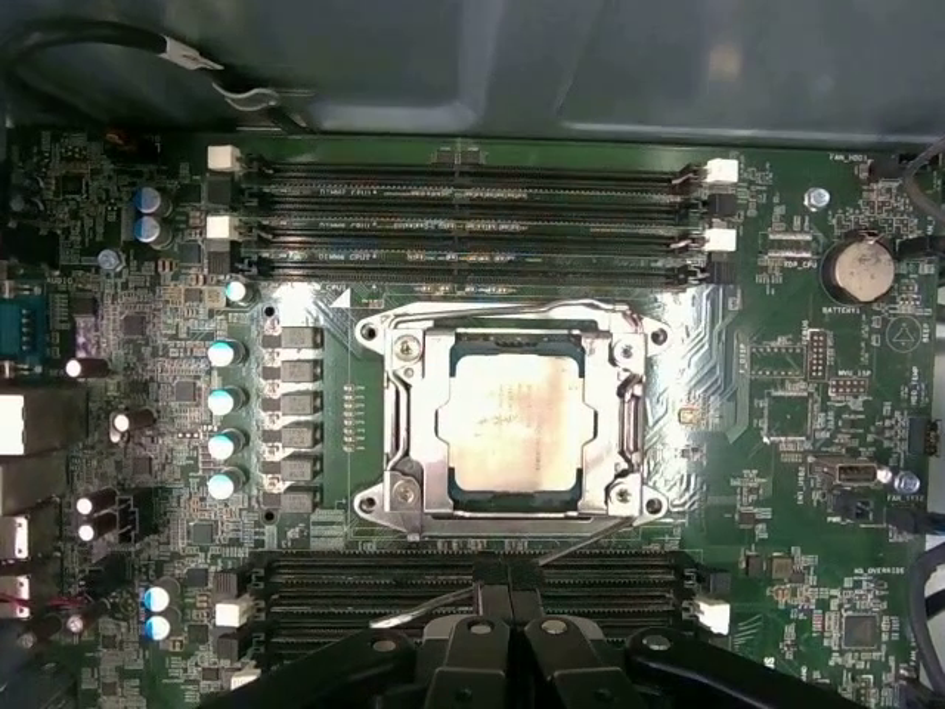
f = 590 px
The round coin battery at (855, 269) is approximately 2.4 cm in width.
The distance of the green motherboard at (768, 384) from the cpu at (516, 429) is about 8.8 cm.
